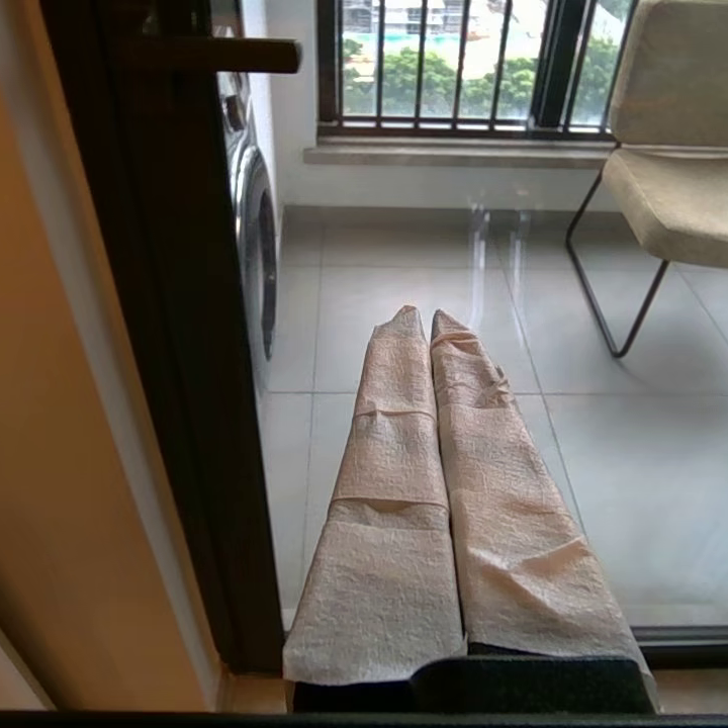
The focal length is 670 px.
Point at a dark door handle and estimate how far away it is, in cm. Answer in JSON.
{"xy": [228, 53], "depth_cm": 40.1}
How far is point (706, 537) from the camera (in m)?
1.337
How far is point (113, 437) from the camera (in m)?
0.577
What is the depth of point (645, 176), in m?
1.619
